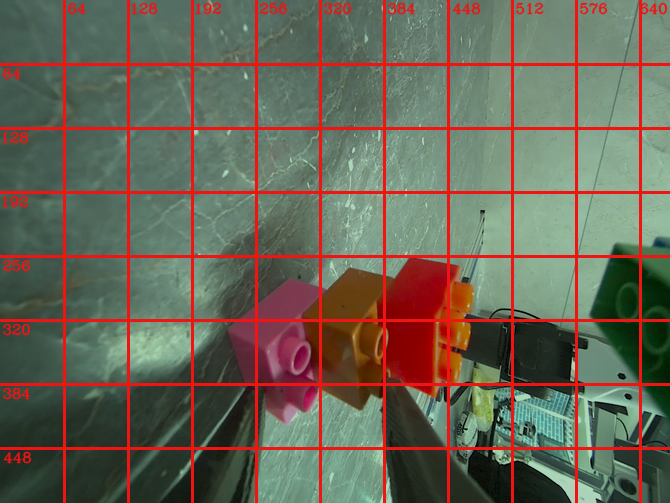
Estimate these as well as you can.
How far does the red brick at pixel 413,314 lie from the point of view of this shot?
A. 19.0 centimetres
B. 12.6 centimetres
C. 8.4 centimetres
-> C
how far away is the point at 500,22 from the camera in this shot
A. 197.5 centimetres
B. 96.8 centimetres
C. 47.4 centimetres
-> C
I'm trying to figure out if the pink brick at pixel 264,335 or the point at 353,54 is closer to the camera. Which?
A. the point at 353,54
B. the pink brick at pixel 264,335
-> B
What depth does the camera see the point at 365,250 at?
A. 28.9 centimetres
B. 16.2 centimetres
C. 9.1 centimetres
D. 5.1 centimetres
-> B
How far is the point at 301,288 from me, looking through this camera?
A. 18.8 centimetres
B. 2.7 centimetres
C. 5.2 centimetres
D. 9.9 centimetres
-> D
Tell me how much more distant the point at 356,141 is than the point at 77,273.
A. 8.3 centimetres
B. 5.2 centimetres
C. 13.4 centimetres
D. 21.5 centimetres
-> A
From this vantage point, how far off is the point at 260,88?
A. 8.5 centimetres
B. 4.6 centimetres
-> A
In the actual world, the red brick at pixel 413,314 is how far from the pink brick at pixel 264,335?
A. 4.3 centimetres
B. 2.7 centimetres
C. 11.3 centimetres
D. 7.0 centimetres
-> A
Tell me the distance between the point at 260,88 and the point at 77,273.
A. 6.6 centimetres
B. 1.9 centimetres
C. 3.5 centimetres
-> A
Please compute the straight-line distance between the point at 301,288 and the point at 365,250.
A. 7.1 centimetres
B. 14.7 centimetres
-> A
